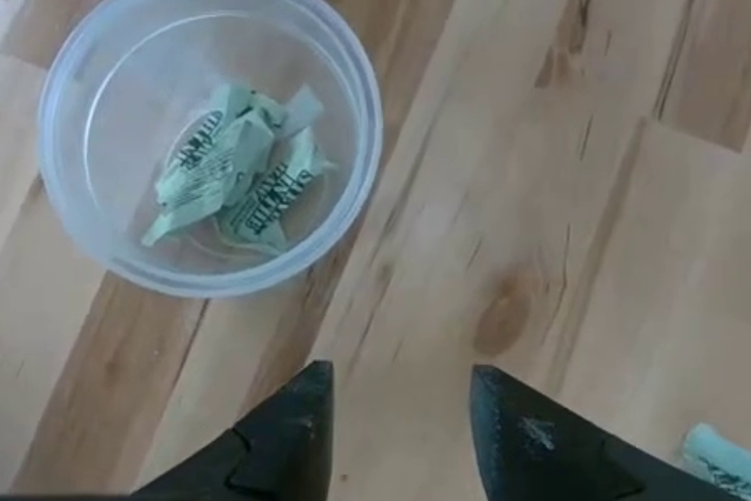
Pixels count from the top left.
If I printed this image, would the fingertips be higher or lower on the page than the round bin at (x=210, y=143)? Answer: lower
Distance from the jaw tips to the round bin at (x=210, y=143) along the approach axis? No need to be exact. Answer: roughly 12 cm
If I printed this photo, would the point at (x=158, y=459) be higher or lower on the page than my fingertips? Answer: lower
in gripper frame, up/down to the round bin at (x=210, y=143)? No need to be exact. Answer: 4 cm up
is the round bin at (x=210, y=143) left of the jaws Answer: yes
